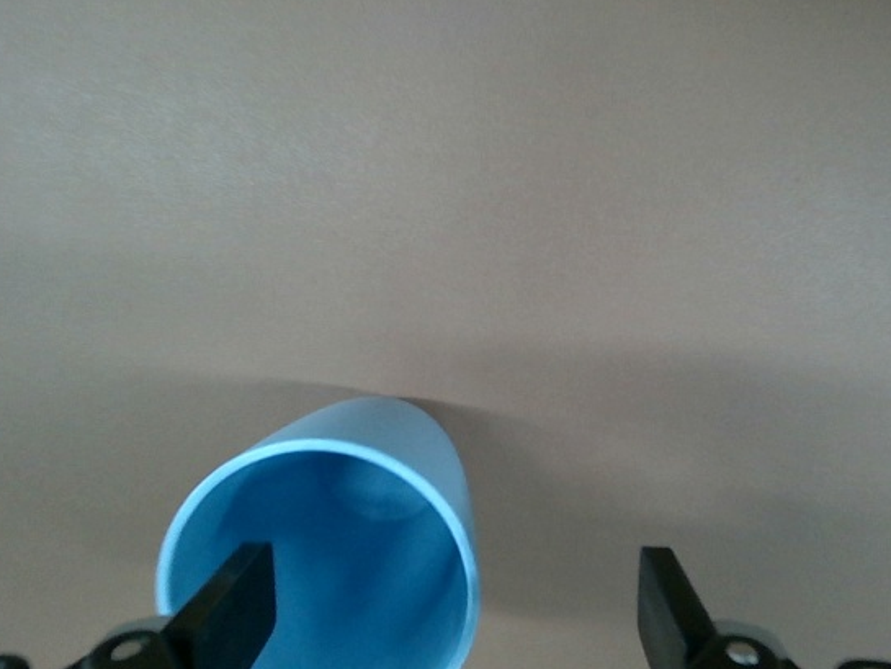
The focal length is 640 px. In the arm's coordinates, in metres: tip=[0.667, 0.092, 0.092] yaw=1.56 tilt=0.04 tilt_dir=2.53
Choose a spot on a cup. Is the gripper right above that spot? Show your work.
Cup: at (326, 565)
Where the gripper would land: (462, 561)
Offset right in the picture ≈ -0.051 m
Offset up in the picture ≈ -0.028 m
Picture right, in the arm's axes = (cos(yaw), sin(yaw)) = (cos(1.56), sin(1.56)) = (0.011, 1.000)
Picture up, in the arm's axes = (-sin(yaw), cos(yaw)) = (-1.000, 0.011)
Move = offset right × picture right + offset up × picture up = -0.051 × (0.011, 1.000) + (-0.028) × (-1.000, 0.011) = (0.027, -0.051) m
Target = tip + move = (0.667, 0.092) + (0.027, -0.051) = (0.694, 0.041) m
Distance to move = √(0.027² + (-0.051)²) = 0.058 m
Lined up (within 0.02 m)? 0.058 ≥ 0.02, so no
